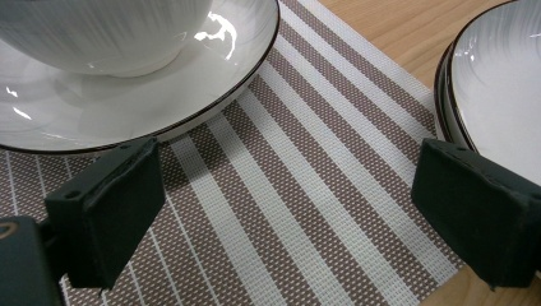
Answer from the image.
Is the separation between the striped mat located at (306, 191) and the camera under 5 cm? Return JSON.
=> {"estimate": false}
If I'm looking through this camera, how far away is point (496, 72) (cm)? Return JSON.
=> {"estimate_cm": 15.2}
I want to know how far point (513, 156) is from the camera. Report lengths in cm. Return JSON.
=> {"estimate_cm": 12.6}
